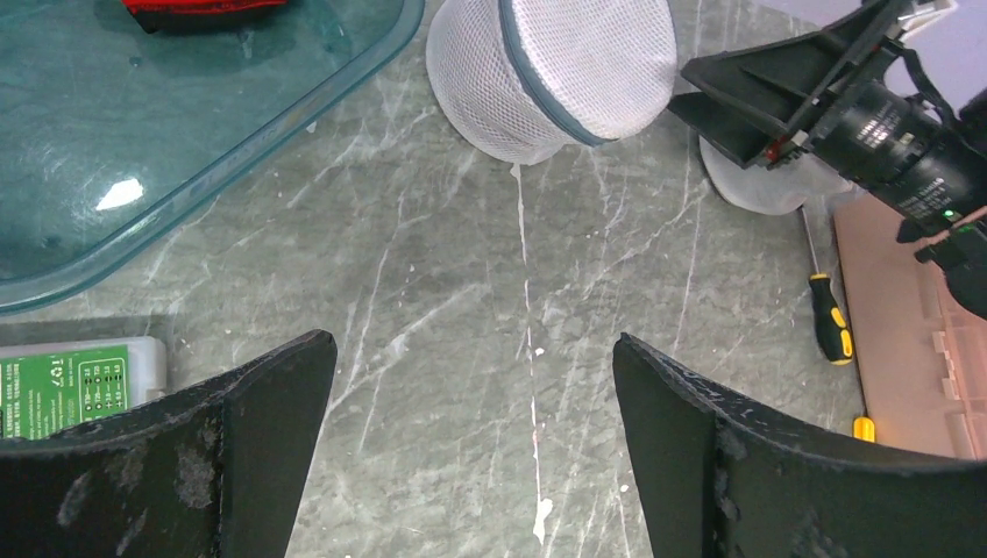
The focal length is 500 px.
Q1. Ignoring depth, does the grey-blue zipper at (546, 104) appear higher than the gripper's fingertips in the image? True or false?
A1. True.

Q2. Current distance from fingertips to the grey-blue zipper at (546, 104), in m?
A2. 0.223

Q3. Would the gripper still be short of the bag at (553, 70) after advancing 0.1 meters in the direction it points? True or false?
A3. True.

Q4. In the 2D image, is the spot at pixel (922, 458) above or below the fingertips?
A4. Below.

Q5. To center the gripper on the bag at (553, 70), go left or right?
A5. right

